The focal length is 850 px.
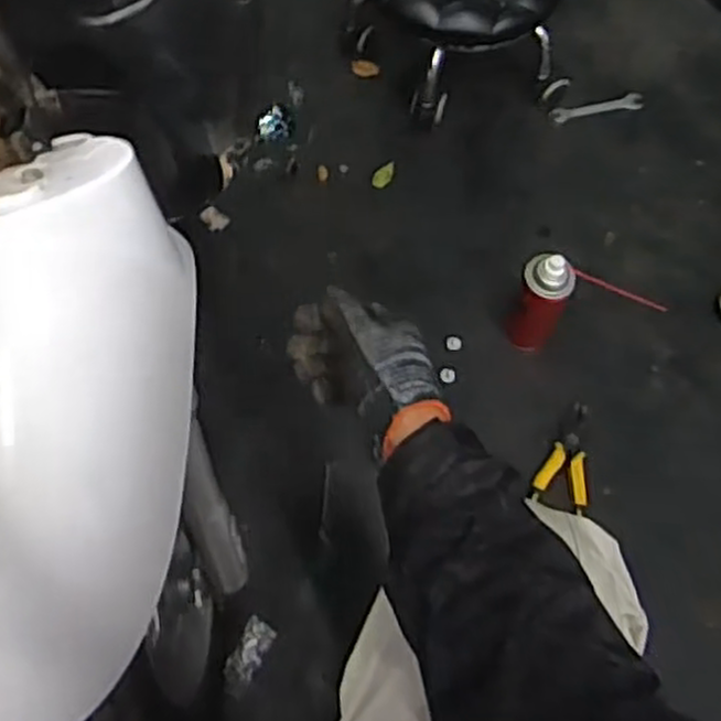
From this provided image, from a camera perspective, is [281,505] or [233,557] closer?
[233,557]

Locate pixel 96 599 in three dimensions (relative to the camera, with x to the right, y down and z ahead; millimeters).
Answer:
(-151, 134, 507)

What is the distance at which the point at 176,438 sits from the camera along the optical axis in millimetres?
557

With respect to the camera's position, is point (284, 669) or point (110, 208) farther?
point (284, 669)

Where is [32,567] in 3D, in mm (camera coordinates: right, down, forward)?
(-181, 112, 489)

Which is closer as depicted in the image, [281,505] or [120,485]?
[120,485]

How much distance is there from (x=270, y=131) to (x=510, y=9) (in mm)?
372

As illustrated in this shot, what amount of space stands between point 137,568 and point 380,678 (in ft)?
0.66

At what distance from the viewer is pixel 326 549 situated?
973 millimetres

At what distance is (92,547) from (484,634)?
23.2 centimetres

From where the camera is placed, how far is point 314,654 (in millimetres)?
933

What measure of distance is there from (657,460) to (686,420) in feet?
0.20

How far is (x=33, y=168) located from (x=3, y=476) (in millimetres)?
189

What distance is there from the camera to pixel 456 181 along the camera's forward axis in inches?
45.98

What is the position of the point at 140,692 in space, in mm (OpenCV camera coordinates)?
(-154, 229, 629)

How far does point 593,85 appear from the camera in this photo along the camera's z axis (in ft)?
4.20

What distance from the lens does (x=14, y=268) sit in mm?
487

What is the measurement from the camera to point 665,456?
104.4cm

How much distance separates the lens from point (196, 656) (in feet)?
2.67

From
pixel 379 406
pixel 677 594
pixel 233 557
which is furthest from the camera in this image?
pixel 677 594

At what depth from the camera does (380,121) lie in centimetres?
119.3

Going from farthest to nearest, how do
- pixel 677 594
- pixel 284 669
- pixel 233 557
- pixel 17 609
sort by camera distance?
pixel 677 594
pixel 284 669
pixel 233 557
pixel 17 609

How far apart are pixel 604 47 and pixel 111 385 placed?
40.59 inches
